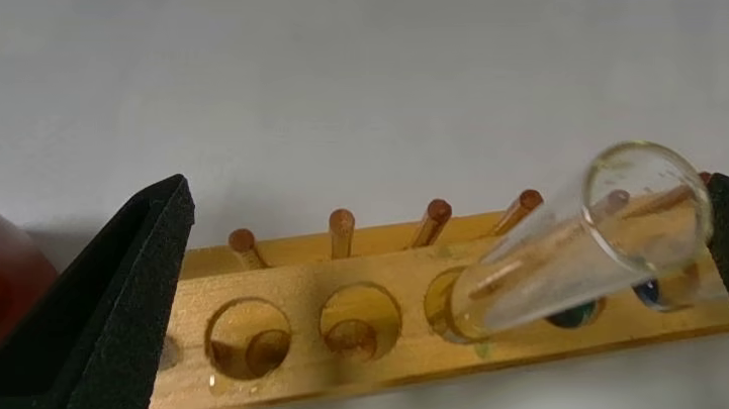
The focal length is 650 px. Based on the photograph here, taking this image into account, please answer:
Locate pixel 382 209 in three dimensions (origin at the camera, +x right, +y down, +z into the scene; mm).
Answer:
(8, 2, 279)

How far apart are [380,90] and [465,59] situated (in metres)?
0.043

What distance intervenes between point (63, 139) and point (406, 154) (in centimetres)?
14.7

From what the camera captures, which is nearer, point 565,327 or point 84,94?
point 565,327

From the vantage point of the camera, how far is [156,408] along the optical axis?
0.552 ft

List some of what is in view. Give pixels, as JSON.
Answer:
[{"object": "tube", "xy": [564, 261]}]

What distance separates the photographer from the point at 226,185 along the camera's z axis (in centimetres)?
28.1

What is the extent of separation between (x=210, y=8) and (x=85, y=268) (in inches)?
9.35

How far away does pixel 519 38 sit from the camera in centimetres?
30.8

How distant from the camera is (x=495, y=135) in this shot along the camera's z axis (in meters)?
0.292

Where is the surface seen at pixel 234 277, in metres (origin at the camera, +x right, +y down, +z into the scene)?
(-0.035, 0.020, 0.178)

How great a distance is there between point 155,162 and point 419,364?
16.3cm

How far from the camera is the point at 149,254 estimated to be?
10.1 cm

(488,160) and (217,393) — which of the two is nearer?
(217,393)

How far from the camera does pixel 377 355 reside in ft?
0.577

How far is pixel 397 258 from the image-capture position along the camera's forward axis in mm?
181

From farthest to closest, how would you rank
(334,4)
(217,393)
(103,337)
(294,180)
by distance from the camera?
(334,4)
(294,180)
(217,393)
(103,337)

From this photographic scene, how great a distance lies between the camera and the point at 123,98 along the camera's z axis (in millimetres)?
292
